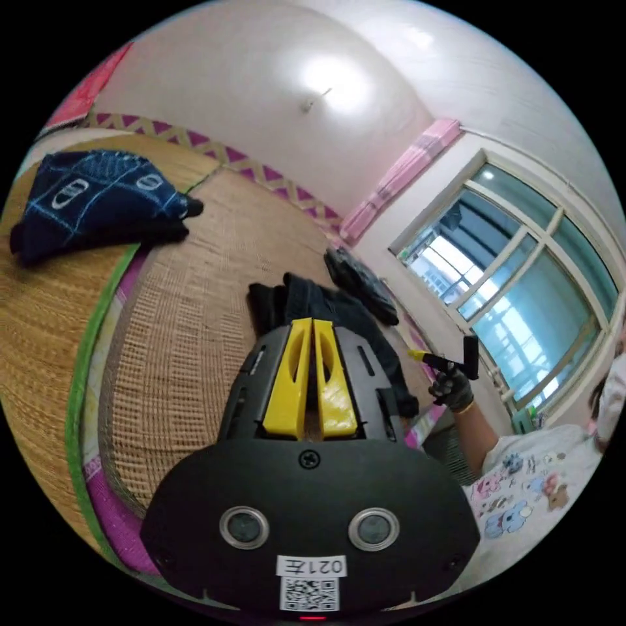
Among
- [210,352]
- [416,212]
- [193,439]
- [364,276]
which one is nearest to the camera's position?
[193,439]

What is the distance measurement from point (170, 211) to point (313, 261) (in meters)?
0.548

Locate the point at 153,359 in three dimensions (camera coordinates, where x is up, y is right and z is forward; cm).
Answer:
(-4.8, -19.1, 16.2)

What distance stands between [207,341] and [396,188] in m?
2.418

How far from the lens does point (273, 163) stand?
1486 millimetres

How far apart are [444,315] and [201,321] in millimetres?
1681

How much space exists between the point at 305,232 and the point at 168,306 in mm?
994

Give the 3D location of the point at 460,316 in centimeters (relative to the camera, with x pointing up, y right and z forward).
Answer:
(1.8, 127.9, 134.7)

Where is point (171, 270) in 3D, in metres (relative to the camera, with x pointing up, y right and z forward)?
(0.082, -0.252, 0.253)

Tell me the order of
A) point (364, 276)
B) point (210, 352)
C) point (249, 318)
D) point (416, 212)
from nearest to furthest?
1. point (210, 352)
2. point (249, 318)
3. point (364, 276)
4. point (416, 212)

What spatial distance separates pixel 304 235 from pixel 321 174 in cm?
137.5

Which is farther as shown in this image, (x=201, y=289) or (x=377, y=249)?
(x=377, y=249)

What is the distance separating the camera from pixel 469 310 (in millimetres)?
1345

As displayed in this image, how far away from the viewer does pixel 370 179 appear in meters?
1.830

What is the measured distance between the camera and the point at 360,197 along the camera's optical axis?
6.611ft

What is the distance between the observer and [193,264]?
30.0 centimetres

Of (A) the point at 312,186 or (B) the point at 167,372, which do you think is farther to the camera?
(A) the point at 312,186

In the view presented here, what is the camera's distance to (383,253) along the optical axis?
1.856 m

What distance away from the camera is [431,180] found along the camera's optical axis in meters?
1.483

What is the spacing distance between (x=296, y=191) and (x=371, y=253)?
1123 mm

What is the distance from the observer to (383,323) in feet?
2.585

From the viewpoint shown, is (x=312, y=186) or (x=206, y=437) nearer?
(x=206, y=437)

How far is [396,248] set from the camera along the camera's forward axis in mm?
1837
